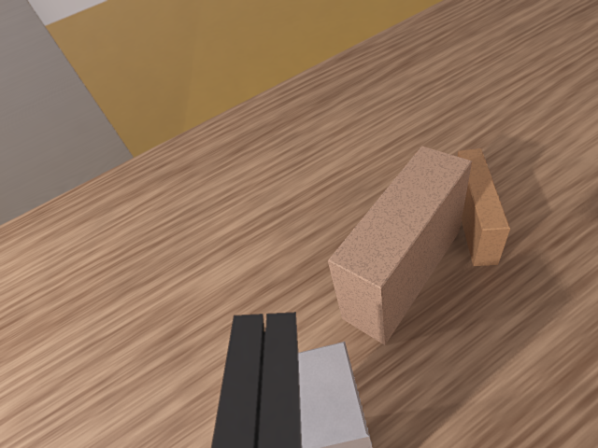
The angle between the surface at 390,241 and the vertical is 90°.
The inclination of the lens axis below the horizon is 49°.
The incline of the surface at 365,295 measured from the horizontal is 90°.
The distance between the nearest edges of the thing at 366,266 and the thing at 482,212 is 0.004m.
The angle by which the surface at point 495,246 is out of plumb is 0°.
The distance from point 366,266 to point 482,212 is 0.110m.
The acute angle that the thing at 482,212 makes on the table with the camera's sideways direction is 86°.
